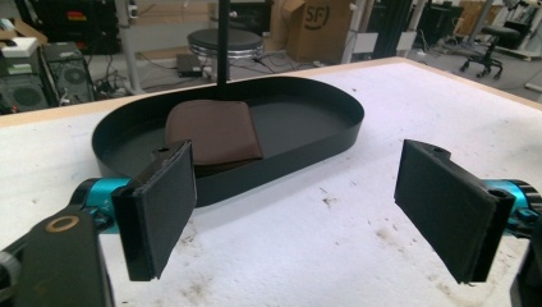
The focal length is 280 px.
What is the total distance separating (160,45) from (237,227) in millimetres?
1775

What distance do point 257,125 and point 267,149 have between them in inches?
1.95

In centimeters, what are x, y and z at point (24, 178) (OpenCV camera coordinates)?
(-20.6, 2.1, 23.1)

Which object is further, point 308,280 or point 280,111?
point 280,111

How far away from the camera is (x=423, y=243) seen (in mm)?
214

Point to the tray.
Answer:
(332,131)

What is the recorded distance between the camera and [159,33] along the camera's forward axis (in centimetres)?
165.7

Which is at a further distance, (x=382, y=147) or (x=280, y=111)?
(x=280, y=111)

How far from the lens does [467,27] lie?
3.813 metres

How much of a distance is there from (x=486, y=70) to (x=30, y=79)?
3.828 metres

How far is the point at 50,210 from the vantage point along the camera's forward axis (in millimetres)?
207

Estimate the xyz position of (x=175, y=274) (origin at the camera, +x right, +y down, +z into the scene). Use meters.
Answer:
(-0.061, 0.077, 0.176)

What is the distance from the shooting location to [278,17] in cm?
268.8

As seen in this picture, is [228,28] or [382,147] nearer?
[228,28]

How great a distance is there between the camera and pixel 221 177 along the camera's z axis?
0.212 m

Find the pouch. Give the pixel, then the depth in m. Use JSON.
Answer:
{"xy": [216, 133], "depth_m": 0.262}

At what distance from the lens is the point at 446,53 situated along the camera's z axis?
11.760 feet

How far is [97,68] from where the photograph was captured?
2.024 m

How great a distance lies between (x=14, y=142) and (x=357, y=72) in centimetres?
52.2
